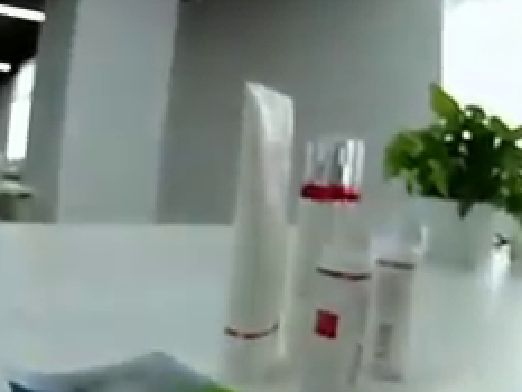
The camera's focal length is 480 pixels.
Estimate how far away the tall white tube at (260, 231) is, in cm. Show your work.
Real size ≈ 3.6 cm
Endpoints: (233, 230), (289, 233)
Size in pixels = √((289 − 233)² + (233 − 230)²) = 56 px
Distance = focal length × real size ÷ size in pixels = 480 × 3.6 ÷ 56 = 30.9 cm
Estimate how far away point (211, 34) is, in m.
3.587
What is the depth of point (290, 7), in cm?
304.4
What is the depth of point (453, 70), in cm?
225.2
